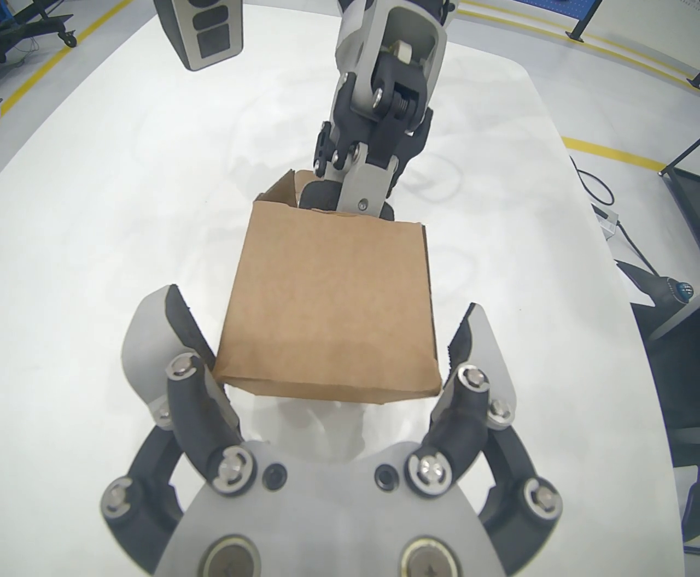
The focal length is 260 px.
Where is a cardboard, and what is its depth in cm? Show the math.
Location: (329, 315)
Edge pixels: (235, 278), (430, 295)
Apparent size = √((430 − 235)² + (295 − 278)²) = 196 px
True size ≈ 7.9 cm
Depth = focal length × true size ÷ apparent size = 260 × 7.9 ÷ 196 = 10.5 cm
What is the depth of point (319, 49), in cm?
33.9
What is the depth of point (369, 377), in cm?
8.8
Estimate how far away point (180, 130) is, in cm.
24.8
